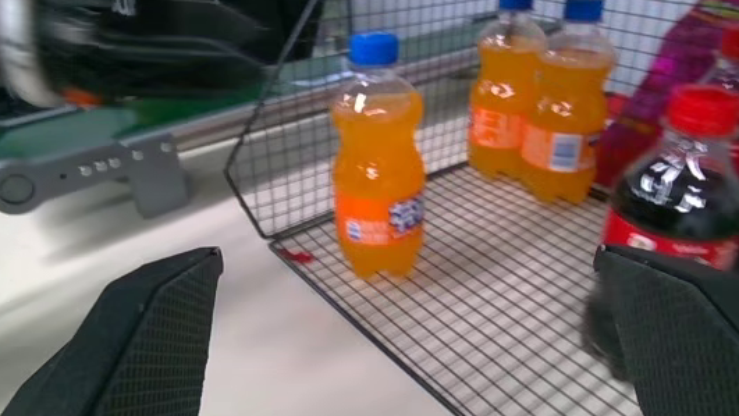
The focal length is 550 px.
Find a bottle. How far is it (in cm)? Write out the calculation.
Location: (376, 110)
Edge pixels: (375, 33), (382, 270)
Span in pixels = √((382 − 375)² + (270 − 33)²) = 237 px
True span ≈ 14.7 cm
Distance = focal length × true span ÷ span in pixels = 550 × 14.7 ÷ 237 = 34.1 cm
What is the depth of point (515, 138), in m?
0.466
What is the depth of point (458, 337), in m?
0.333
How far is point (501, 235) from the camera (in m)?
0.422
